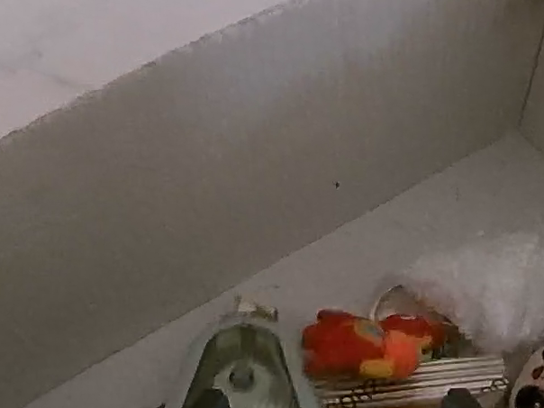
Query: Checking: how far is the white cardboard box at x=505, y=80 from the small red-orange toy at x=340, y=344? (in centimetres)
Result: Straight line: 12.3 cm.
